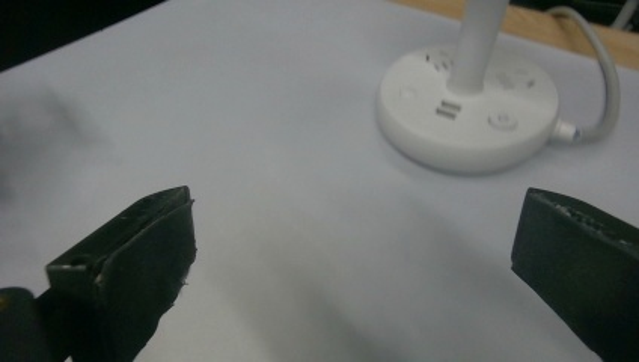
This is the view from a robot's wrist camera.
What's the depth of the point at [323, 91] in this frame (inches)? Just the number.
11.3
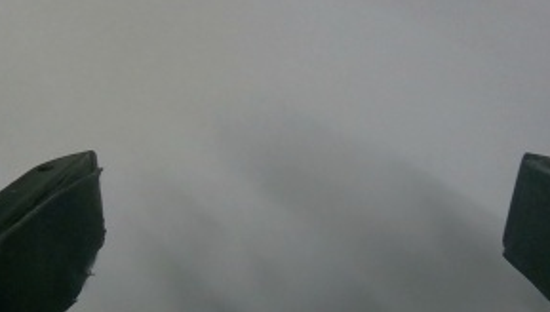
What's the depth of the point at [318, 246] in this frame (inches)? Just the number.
5.5
